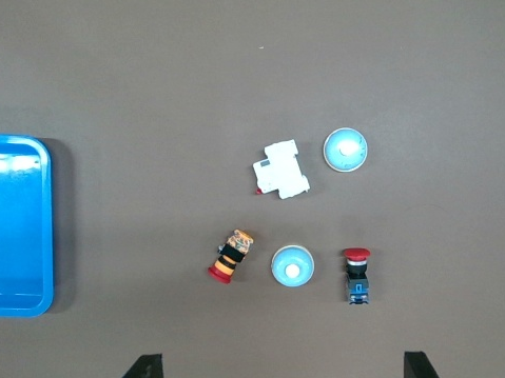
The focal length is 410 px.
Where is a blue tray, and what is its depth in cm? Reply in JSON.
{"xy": [11, 197], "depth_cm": 59.9}
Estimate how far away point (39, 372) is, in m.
0.631
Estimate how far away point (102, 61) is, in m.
0.586
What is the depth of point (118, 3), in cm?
57.9
